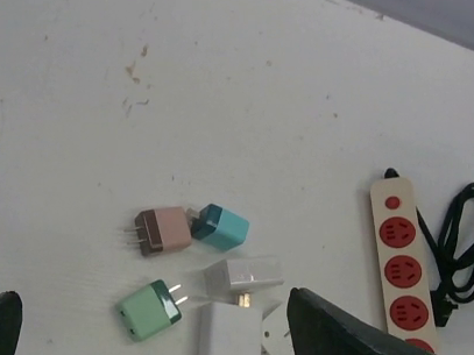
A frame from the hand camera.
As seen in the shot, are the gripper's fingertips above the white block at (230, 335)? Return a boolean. true
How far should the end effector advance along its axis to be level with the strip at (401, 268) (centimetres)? 20.6 cm
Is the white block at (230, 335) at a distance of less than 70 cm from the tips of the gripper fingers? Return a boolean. true
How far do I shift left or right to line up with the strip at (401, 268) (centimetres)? right by 25.0 cm
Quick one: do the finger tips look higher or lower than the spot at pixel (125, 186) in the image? lower
